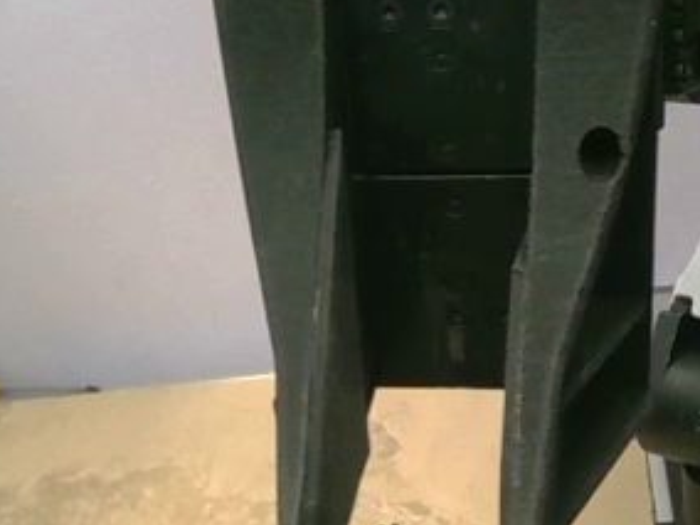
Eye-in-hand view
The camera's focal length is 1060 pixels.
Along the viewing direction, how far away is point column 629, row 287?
0.202 m

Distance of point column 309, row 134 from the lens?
0.192 m

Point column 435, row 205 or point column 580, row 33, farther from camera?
point column 435, row 205

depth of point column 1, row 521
0.729 m

